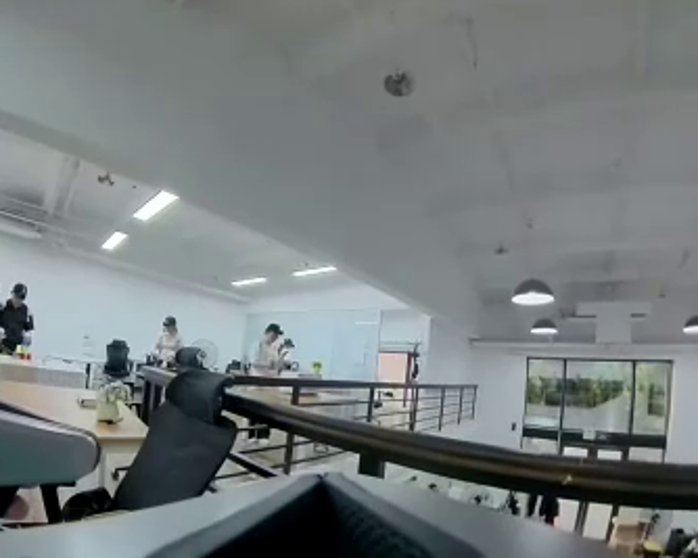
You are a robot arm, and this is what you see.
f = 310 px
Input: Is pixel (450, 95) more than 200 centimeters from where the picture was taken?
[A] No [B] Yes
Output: [B]
